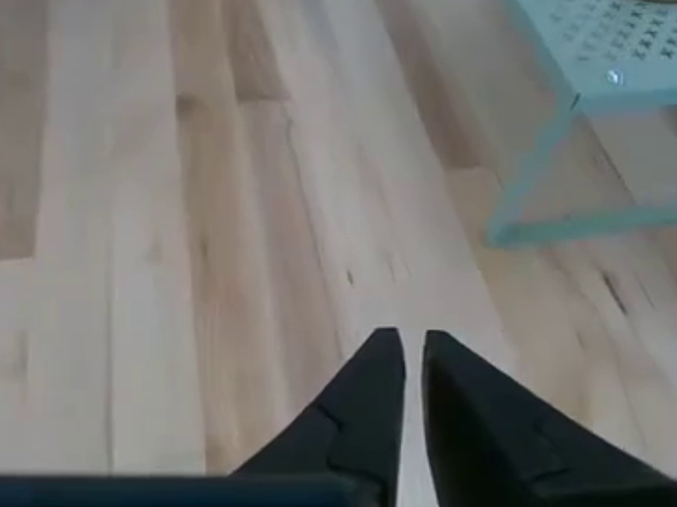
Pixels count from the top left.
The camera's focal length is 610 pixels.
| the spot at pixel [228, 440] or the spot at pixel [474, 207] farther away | the spot at pixel [474, 207] |
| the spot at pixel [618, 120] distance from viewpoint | 46 centimeters |
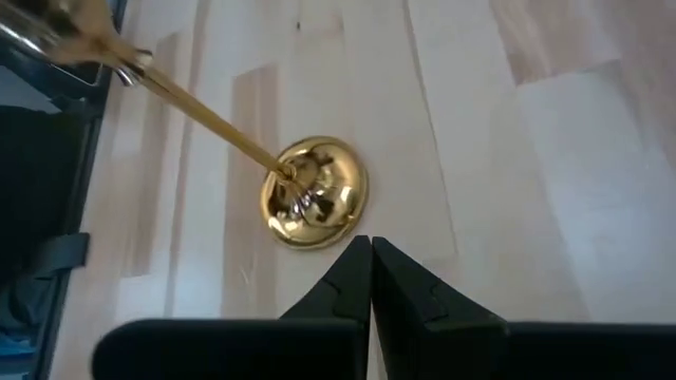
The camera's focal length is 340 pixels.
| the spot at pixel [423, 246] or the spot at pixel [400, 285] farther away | the spot at pixel [423, 246] |
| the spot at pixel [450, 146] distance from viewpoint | 17 centimeters |
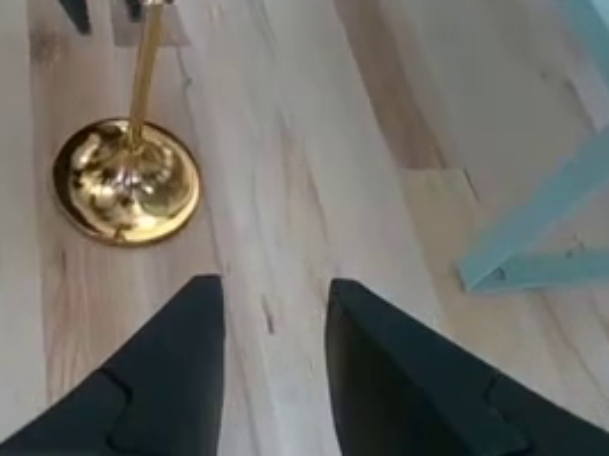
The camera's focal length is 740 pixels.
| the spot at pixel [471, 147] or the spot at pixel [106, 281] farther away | the spot at pixel [471, 147] |
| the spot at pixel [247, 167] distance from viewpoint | 35 centimeters |
